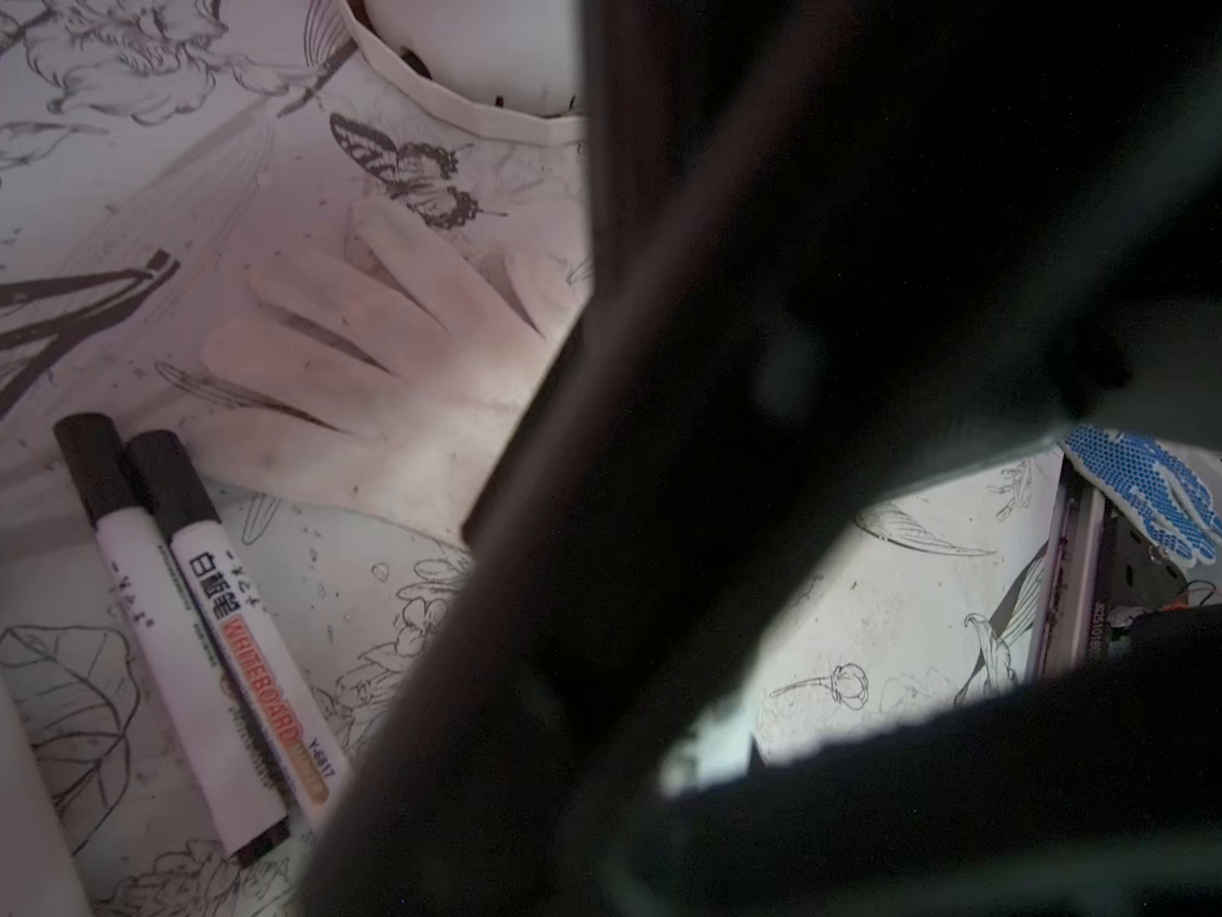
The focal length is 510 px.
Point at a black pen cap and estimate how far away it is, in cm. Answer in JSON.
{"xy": [157, 463], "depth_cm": 16.7}
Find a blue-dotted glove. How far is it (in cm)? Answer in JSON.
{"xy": [1160, 494], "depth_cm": 39.6}
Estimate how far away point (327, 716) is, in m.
0.169
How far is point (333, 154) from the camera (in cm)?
24.2
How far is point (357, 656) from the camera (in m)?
0.177
